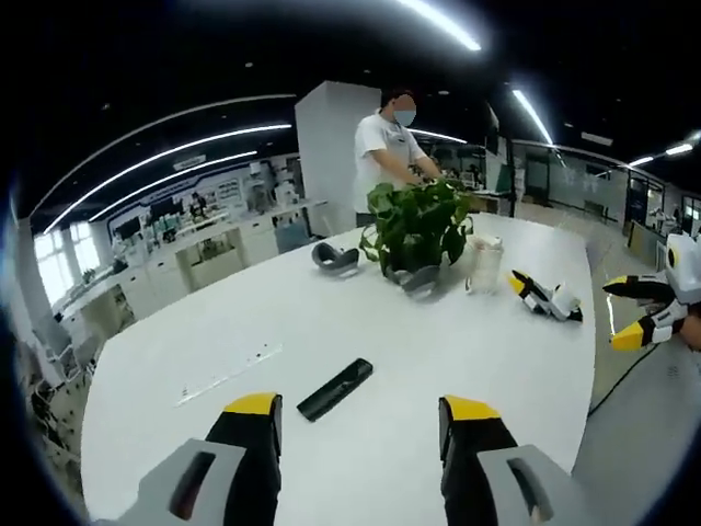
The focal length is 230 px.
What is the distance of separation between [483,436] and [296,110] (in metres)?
3.537

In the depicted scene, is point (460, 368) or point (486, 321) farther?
point (486, 321)

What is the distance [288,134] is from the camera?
4531mm

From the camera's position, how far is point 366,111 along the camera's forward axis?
2309 millimetres

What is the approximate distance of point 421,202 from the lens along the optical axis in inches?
23.42

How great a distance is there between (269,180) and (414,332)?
5760 millimetres

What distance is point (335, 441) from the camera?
27.6 cm

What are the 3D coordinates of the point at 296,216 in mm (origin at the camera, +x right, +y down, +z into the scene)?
(-1205, -1162, 3959)

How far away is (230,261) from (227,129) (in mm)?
2432

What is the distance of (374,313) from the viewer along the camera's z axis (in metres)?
0.554

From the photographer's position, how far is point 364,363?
401 millimetres

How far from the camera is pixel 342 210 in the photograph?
2724mm

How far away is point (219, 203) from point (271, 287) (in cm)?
494.6

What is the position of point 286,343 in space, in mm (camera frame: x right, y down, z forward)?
(-172, 141, 488)

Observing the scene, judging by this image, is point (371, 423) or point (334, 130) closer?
point (371, 423)

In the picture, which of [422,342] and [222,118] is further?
[222,118]

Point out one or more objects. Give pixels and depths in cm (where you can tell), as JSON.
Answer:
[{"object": "leafy potted plant", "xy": [416, 225], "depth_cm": 58.6}, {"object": "black remote control", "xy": [335, 388], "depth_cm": 35.7}, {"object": "thin white strip", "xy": [228, 372], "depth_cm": 41.0}, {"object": "clear jar", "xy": [482, 265]}, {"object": "person", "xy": [386, 149]}, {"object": "white table", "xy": [329, 317], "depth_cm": 56.2}]

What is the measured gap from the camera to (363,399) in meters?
0.341
